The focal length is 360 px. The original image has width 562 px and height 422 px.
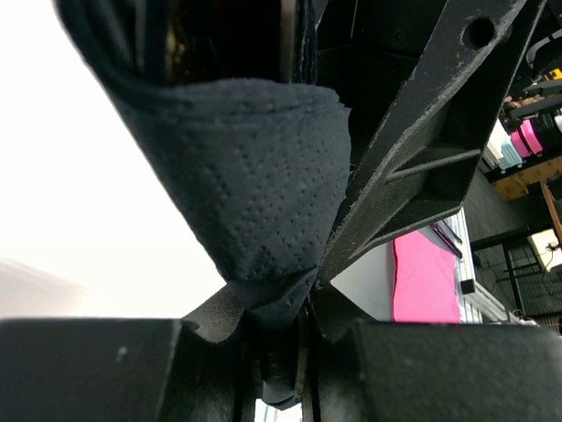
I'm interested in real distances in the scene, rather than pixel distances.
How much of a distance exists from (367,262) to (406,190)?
41.4 centimetres

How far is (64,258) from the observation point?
259 mm

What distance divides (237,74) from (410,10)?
10.0 cm

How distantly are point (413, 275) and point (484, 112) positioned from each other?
51.0cm

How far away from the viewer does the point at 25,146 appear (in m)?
0.27

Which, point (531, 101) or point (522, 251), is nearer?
point (531, 101)

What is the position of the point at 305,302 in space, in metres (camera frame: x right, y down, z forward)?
(0.006, 0.023, 0.090)

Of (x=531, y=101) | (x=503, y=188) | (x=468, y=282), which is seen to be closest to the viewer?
(x=468, y=282)

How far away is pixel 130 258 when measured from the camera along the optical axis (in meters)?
0.29

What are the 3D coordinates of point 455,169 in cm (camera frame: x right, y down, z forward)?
(6.5, -1.5, 13.2)

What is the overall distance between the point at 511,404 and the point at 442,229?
0.79 meters

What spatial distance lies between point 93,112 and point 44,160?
6.6 centimetres

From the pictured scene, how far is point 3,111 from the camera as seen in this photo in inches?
10.46

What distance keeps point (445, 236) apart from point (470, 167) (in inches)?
27.06

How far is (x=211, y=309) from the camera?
0.278ft

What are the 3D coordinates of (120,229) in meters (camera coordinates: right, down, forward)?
(-0.131, 0.015, 0.294)

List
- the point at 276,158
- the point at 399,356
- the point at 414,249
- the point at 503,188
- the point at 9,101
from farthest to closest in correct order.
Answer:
the point at 503,188
the point at 414,249
the point at 9,101
the point at 276,158
the point at 399,356

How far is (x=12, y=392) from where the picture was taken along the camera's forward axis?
0.03 meters

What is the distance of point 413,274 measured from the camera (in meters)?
0.59

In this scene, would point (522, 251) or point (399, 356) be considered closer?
point (399, 356)

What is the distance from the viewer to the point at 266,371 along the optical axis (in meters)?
0.10

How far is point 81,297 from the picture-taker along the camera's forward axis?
258mm

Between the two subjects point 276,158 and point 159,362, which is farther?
point 276,158
